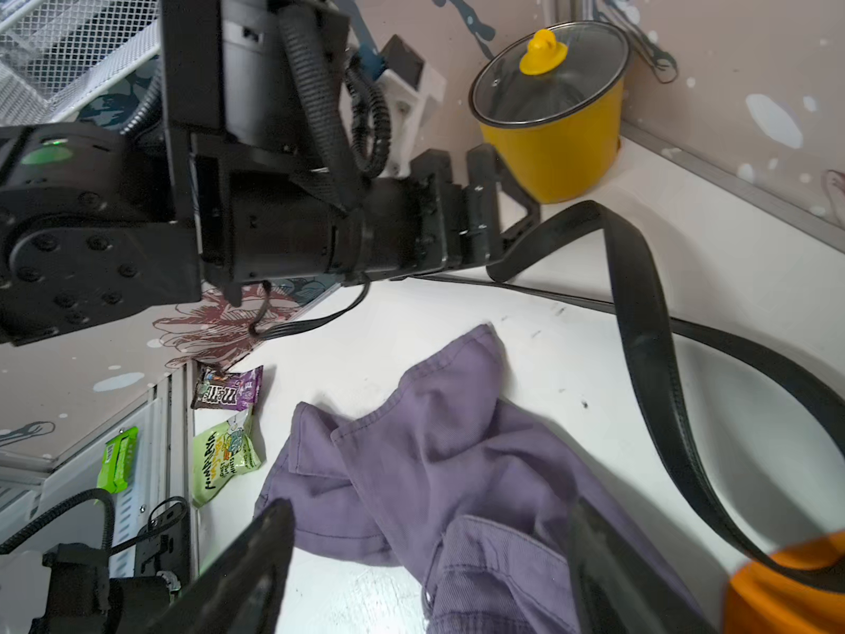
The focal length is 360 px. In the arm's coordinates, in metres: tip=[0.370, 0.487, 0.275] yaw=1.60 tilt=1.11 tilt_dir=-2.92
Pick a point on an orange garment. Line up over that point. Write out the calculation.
Orange garment: at (767, 606)
Spot straight below the gripper: (530, 557)
Offset right in the picture ≈ 0.139 m
Offset up in the picture ≈ -0.024 m
Picture right, in the arm's axes = (cos(yaw), sin(yaw)) = (cos(1.60), sin(1.60)) = (-0.029, 1.000)
Picture up, in the arm's axes = (-sin(yaw), cos(yaw)) = (-1.000, -0.029)
Move = offset right · picture right + offset up · picture up = 0.139 · (-0.029, 1.000) + (-0.024) · (-1.000, -0.029) = (0.020, 0.140) m
New position = tip + move = (0.370, 0.487) + (0.020, 0.140) = (0.390, 0.627) m
Distance to move = √(0.020² + 0.140²) = 0.141 m
Lined up before the move (within 0.02 m)? 0.141 ≥ 0.02, so no
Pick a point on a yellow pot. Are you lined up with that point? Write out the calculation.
Yellow pot: at (545, 93)
Spot straight below the gripper: (530, 557)
Offset right in the picture ≈ 0.085 m
Offset up in the picture ≈ 0.383 m
Picture right, in the arm's axes = (cos(yaw), sin(yaw)) = (cos(1.60), sin(1.60)) = (-0.029, 1.000)
Picture up, in the arm's axes = (-sin(yaw), cos(yaw)) = (-1.000, -0.029)
Move = offset right · picture right + offset up · picture up = 0.085 · (-0.029, 1.000) + 0.383 · (-1.000, -0.029) = (-0.385, 0.074) m
New position = tip + move = (0.370, 0.487) + (-0.385, 0.074) = (-0.015, 0.561) m
Distance to move = √((-0.385)² + 0.074²) = 0.392 m
Lined up (within 0.02 m)? 0.392 ≥ 0.02, so no
